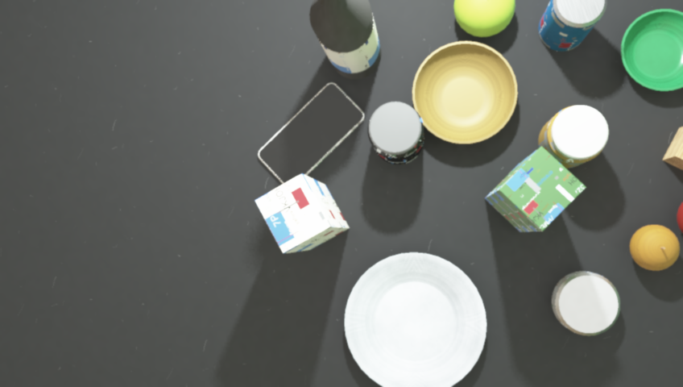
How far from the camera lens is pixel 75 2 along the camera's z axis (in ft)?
3.518

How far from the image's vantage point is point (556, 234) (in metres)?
0.960

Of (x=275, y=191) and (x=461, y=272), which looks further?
(x=461, y=272)

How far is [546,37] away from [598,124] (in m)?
0.160

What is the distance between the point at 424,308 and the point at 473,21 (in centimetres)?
40.7

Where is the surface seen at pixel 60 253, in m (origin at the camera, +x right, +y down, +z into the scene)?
(-0.435, 0.093, 1.051)

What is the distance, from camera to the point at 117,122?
3.451 ft

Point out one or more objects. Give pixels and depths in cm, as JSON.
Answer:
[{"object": "bowl", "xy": [656, 50], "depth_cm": 95.4}, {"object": "can", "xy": [585, 303], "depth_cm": 91.6}, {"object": "jar", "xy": [396, 132], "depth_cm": 88.1}, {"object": "box", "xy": [535, 192], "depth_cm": 77.9}]

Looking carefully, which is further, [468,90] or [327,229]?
[468,90]

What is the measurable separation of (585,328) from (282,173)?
1.561ft

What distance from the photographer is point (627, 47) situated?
94.8 cm

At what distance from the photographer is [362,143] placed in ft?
3.288

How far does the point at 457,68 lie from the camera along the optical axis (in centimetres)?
98.5

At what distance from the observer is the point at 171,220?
40.63 inches

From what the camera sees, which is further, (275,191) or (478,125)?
(478,125)

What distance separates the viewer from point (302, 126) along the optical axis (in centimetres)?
100.7

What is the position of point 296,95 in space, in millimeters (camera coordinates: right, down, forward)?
(-67, -147, 1019)

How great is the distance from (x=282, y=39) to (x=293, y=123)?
5.16 inches
